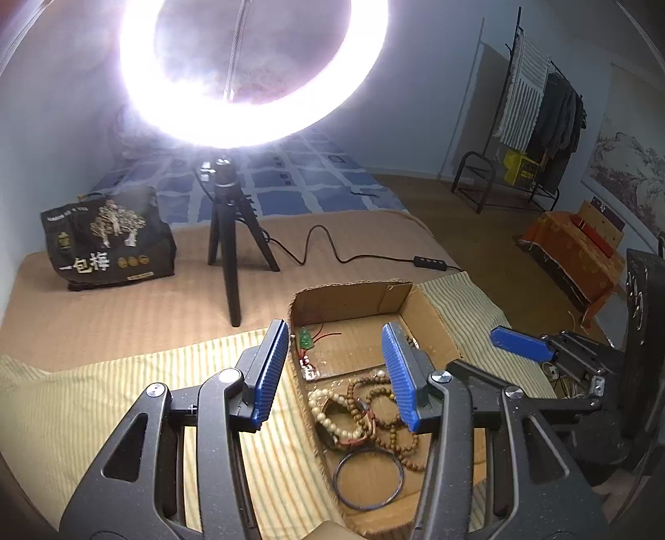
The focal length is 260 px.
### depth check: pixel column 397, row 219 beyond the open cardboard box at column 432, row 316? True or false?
True.

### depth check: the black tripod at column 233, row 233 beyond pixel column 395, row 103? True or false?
False.

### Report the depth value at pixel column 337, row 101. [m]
Roughly 0.20 meters from the viewpoint.

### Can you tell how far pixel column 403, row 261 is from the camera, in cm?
Roughly 47 centimeters.

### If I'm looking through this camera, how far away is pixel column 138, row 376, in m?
Maybe 0.22 meters.

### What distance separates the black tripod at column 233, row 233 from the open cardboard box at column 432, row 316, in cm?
~26 centimeters

